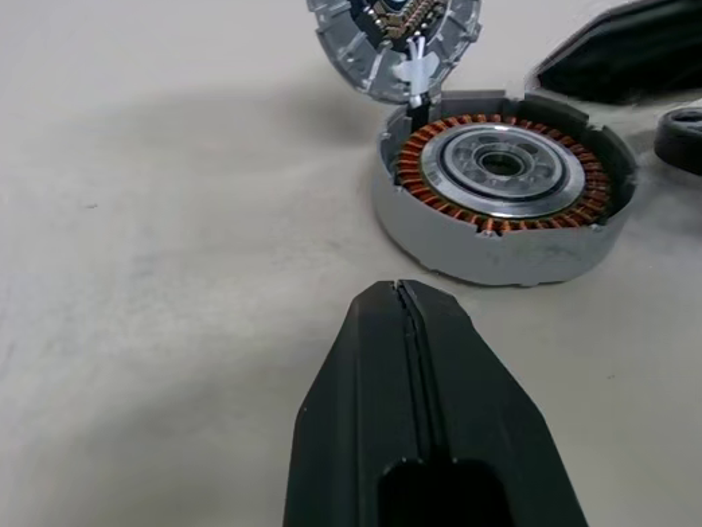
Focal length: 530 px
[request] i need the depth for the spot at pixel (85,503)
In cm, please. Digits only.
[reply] 12.9
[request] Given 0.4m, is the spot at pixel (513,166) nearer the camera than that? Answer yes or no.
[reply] Yes
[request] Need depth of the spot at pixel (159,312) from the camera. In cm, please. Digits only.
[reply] 17.1
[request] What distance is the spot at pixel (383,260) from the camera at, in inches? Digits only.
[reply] 7.4
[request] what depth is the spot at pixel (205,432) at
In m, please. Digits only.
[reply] 0.143
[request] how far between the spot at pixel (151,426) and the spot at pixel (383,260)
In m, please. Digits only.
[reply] 0.092
